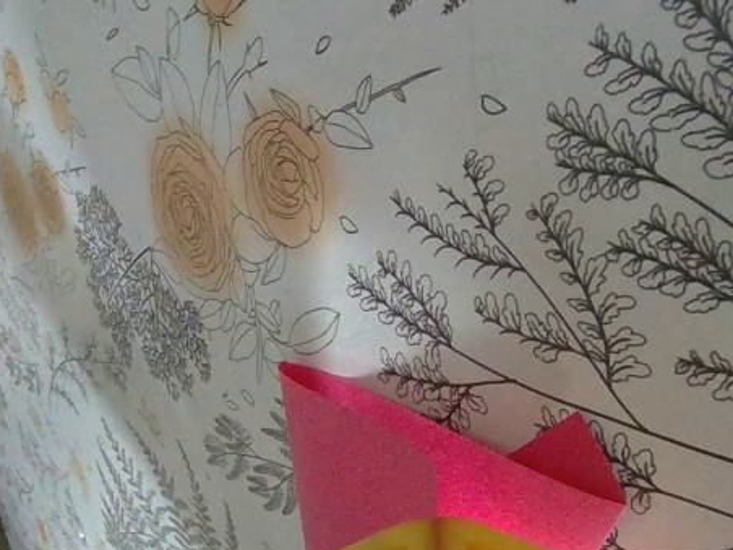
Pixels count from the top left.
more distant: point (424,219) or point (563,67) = point (424,219)
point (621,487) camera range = 0.083 m
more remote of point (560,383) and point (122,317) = point (122,317)
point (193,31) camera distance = 0.136 m
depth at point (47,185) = 0.232 m
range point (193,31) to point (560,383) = 0.103 m
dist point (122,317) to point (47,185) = 0.059 m
